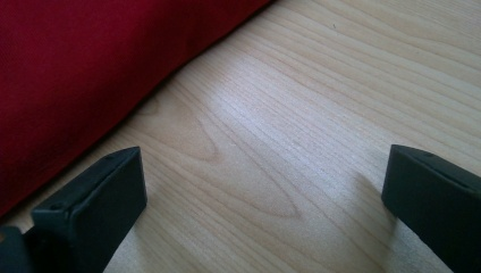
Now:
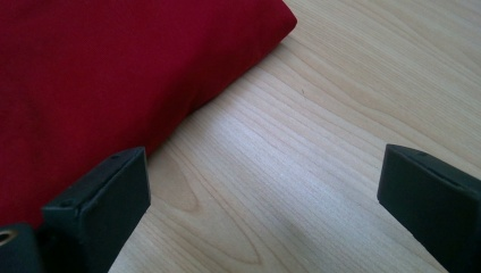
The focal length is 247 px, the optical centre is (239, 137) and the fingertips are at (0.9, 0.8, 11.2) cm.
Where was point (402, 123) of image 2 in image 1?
[465, 51]
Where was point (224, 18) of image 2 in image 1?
out of view
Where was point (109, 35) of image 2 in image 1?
out of view
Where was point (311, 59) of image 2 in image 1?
out of view
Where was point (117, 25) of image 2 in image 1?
out of view
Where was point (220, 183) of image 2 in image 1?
[243, 128]
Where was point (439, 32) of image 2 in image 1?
out of view
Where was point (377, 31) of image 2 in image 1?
out of view
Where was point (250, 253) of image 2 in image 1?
[285, 204]
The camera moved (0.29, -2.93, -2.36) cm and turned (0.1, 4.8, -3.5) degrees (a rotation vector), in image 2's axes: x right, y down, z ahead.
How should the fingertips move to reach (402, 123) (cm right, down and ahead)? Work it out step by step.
Same point in image 1: (465, 51)
Lens distortion: small
Corrected for the turn = (465, 51) rotated by (-0.1, -4.8, 3.5) degrees = (434, 70)
Shift in y = 70 - 123 = -53 px
Pixels from centre = 70 - 137 = -67 px
Depth = (focal length * move down - pixels from centre * move ahead) / shift = (247 * (-2.93) - (-67) * (-2.36)) / (-53) = (-723.71 - 158.12) / (-53) = -881.83 / (-53) = 16.6 cm
Right of the camera = (x - centre x) * depth / focal length = (402 - 239) * 16.6 / 247 = 11.0 cm
Down from the camera = (y - centre y) * depth / focal length = (123 - 137) * 16.6 / 247 = -0.9 cm
Offset = (right, down, depth) - fingertips = (11.0, -0.9, 16.6) - (0.9, 0.8, 11.2) = (10.1, -1.7, 5.4) cm
Between the fingers? no
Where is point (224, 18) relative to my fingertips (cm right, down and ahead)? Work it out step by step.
Same point in image 1: out of view, so can't triangulate
Estimated depth ~ 13.8 cm
Right of the camera = (x - centre x) * depth / focal length = (224 - 239) * 13.8 / 247 = -0.8 cm
Down from the camera = (y - centre y) * depth / focal length = (18 - 137) * 13.8 / 247 = -6.6 cm
Offset = (right, down, depth) - fingertips = (-0.8, -6.6, 13.8) - (0.9, 0.8, 11.2) = (-1.7, -7.4, 2.6) cm
Between the fingers? no
